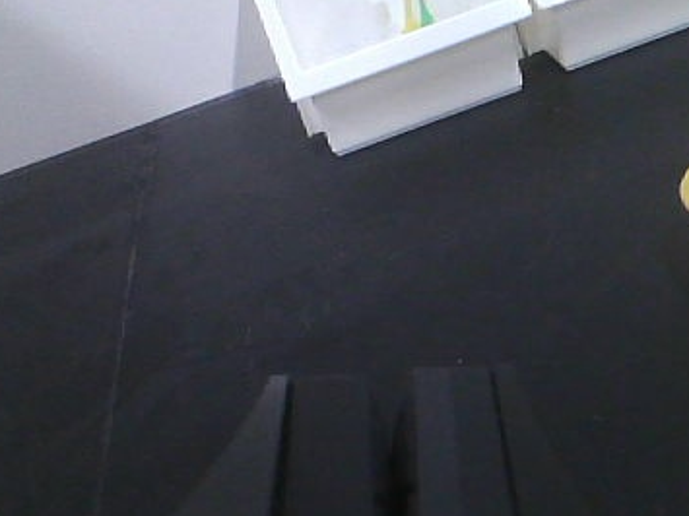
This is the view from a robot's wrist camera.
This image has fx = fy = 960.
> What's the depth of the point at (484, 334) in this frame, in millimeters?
410 mm, roughly.
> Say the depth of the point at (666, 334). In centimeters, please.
I'd estimate 37 cm.
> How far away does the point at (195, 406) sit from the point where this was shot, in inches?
Close to 17 in.
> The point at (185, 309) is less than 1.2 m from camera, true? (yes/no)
yes
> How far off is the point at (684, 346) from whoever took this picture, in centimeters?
The depth is 36 cm.
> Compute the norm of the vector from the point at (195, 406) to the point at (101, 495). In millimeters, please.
About 54 mm, straight-line.
